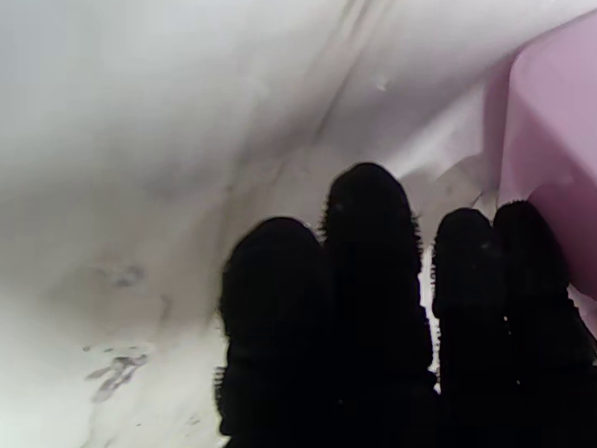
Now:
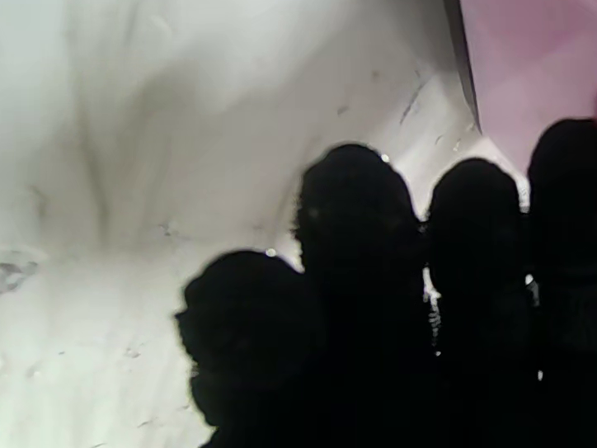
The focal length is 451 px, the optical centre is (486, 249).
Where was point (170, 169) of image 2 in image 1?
hidden
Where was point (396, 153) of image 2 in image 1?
hidden
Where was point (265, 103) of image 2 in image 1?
hidden
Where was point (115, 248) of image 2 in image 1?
[210, 337]
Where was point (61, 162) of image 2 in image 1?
[192, 276]
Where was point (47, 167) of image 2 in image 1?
[180, 282]
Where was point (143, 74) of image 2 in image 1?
[274, 208]
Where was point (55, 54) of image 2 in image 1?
[215, 201]
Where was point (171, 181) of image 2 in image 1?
hidden
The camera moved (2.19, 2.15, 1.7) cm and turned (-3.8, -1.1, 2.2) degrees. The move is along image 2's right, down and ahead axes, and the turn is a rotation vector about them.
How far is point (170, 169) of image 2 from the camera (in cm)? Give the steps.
Same point in image 1: hidden, so can't triangulate
Depth ≈ 11.6 cm
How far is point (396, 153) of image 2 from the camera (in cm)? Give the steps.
Same point in image 1: hidden, so can't triangulate
Depth ≈ 16.8 cm
